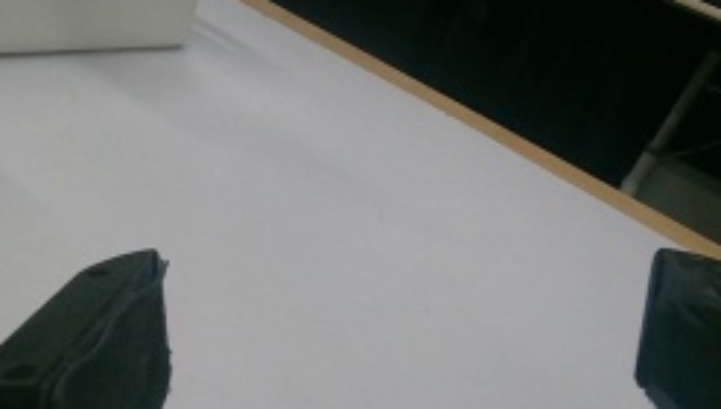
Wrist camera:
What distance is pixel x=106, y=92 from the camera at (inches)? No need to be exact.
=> The camera is 14 in from pixel x=106, y=92.
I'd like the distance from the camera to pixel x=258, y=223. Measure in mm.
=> Maybe 294 mm.
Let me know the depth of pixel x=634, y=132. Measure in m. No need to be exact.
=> The depth is 1.79 m.
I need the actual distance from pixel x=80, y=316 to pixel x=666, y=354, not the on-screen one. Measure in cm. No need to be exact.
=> Somewhere around 8 cm.
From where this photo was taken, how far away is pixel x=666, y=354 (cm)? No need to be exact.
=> Roughly 9 cm.
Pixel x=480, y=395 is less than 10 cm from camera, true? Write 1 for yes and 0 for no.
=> 0
